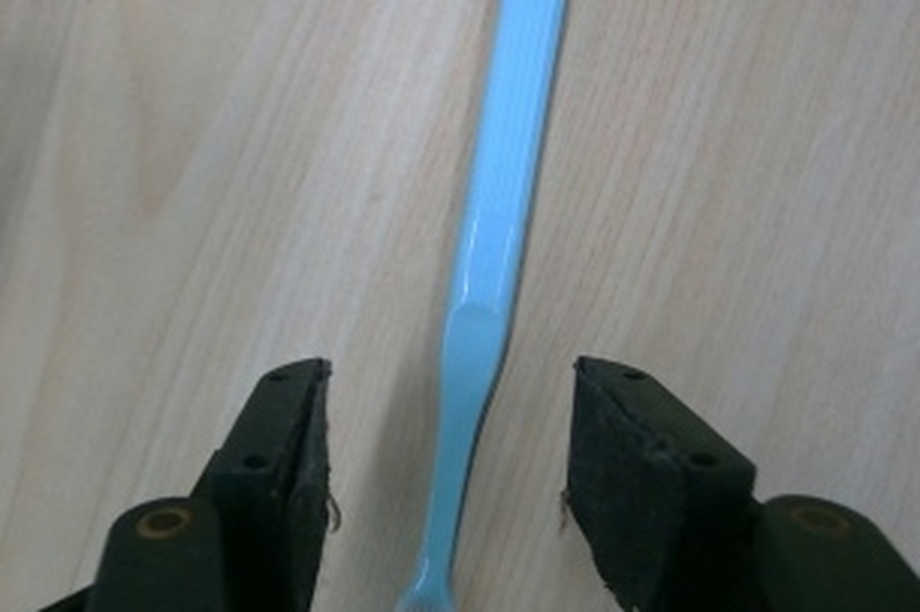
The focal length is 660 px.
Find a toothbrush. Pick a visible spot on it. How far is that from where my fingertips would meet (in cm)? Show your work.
Where the fingertips would meet: at (454, 405), depth ≈ 11.4 cm
Toothbrush: at (481, 330), depth ≈ 13.1 cm
Ahead = object depth − fingertip depth = 13.1 − 11.4 = 1.7 cm
Right of the fingertips ≈ 0.7 cm
Down from the fingertips ≈ -1.4 cm
Straight-line distance = √(ahead² + right² + down²) = √(1.7² + 0.7² + (-1.4)²) = 2.3 cm
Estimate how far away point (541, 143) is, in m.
0.135
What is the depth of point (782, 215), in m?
0.128
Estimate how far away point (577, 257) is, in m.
0.133
